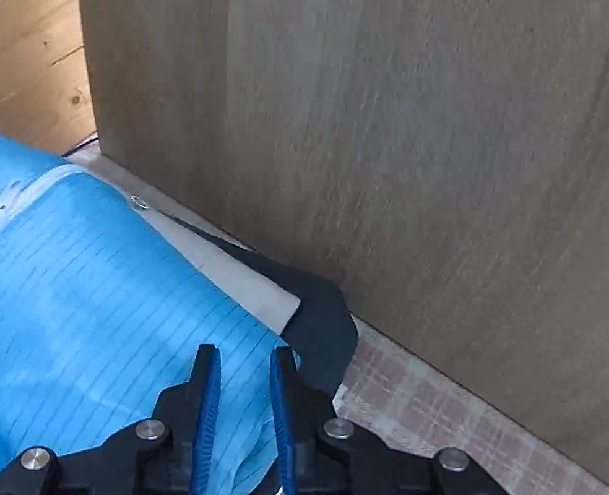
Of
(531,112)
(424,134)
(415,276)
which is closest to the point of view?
(531,112)

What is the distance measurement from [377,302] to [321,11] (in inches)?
5.74

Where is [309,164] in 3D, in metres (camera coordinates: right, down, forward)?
(0.003, -0.039, 0.176)

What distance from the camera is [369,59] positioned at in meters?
0.129

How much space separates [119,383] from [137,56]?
19.9cm

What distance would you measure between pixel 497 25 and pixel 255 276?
0.152 m

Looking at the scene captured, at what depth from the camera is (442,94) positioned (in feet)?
0.399

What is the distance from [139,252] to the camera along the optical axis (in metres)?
0.137

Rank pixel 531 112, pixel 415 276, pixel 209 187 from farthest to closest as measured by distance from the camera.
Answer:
1. pixel 209 187
2. pixel 415 276
3. pixel 531 112

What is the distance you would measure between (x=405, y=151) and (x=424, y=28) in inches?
1.95

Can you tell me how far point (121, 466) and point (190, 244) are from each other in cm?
14.7

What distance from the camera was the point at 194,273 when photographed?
0.146 metres

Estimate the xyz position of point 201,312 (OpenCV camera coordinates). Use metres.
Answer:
(-0.037, 0.023, 0.131)

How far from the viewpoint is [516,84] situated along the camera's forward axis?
10.4 centimetres

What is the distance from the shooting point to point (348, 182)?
16.9 cm

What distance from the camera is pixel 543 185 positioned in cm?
11.6

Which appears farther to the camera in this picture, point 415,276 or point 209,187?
point 209,187

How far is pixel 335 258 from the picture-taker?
0.202 m

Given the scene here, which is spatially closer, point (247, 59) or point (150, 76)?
point (247, 59)

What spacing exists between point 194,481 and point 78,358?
66 mm

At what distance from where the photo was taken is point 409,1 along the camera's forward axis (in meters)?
0.107

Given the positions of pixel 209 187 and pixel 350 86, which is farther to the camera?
pixel 209 187

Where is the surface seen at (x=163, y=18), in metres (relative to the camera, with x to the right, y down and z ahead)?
(-0.072, -0.128, 0.171)
